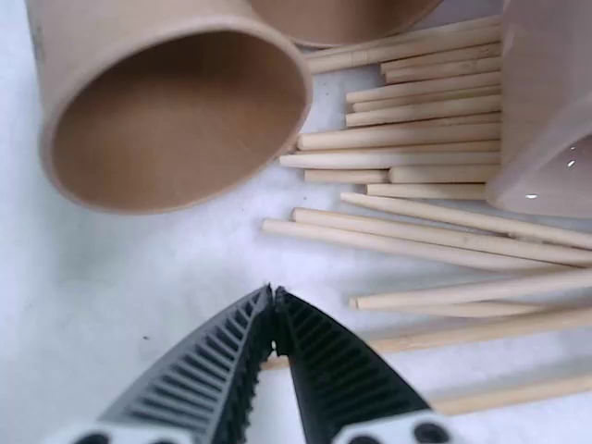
Q1. Where along the depth axis is the cup at x=171, y=102, counting from the camera? A rough figure will do.
A1. 170 mm

Q2. Point x=19, y=64 or point x=146, y=228: which one is farther away from the camera?
A2. Point x=19, y=64

Q3. distance camera the chopsticks at x=416, y=237
A rough figure will do.
A3. 154 mm

